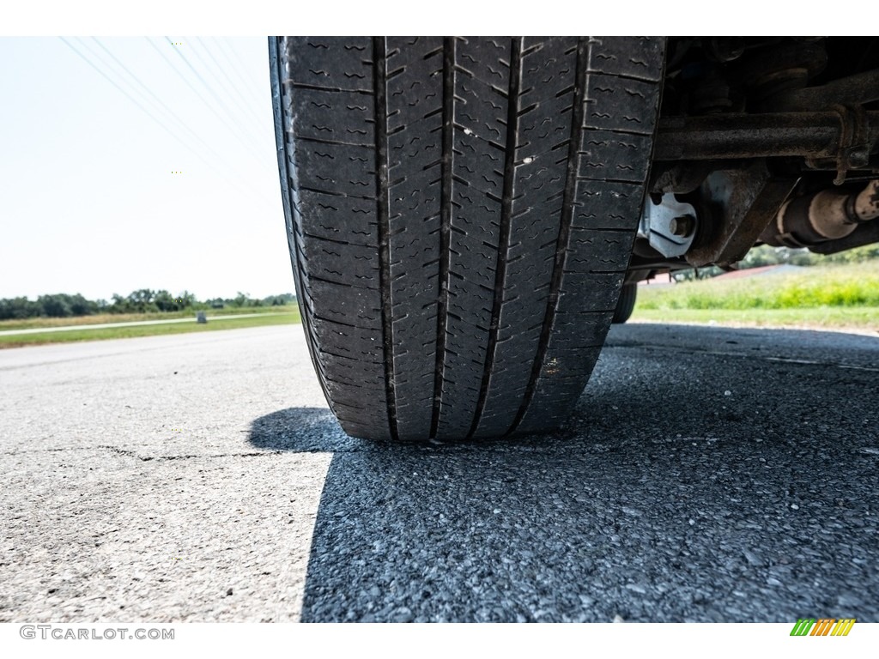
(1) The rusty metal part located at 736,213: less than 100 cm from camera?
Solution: Yes
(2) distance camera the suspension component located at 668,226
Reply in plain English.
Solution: The depth is 78 cm.
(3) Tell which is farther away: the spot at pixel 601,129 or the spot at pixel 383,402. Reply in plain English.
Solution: The spot at pixel 383,402 is farther.
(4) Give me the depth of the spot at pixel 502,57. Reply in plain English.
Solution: Roughly 42 cm from the viewpoint.
